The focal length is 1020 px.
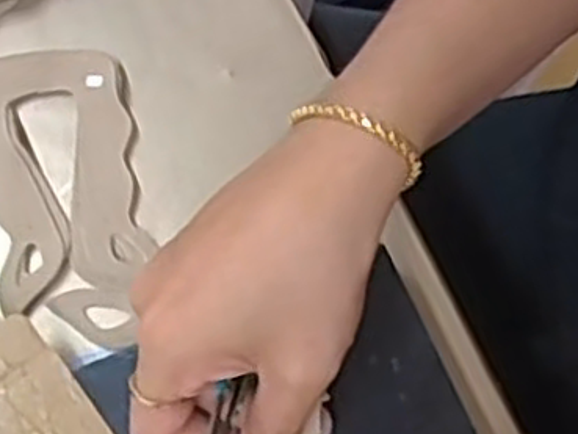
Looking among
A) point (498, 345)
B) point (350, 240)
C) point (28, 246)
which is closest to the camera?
point (350, 240)

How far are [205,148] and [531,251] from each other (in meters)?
0.170

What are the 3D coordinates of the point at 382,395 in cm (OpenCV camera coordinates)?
(3.5, 6.7, 38.4)

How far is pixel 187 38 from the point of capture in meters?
0.464

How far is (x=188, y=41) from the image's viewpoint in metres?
0.464

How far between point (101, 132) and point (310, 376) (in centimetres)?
17.2

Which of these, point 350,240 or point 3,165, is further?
point 3,165

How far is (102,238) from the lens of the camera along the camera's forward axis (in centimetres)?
42.8

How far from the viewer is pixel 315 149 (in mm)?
331

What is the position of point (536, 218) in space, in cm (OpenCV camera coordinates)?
(11.9, 0.1, 49.7)

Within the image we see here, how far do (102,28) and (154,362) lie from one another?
0.199m

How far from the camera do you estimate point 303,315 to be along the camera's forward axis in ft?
1.057

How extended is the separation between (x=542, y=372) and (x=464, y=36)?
21.9cm

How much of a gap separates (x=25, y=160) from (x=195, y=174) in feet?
0.238

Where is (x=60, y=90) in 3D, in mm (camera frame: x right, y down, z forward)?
(-102, -57, 456)

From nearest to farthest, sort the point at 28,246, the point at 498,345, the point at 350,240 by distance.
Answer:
the point at 350,240 → the point at 28,246 → the point at 498,345

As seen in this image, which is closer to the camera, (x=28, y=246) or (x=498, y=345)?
(x=28, y=246)

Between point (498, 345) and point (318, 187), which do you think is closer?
point (318, 187)

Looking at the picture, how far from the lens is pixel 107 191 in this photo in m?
0.434

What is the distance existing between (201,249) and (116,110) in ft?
0.466

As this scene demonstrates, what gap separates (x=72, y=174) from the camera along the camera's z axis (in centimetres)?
44.2

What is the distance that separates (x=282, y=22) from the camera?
0.466 m

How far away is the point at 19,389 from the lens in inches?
15.10
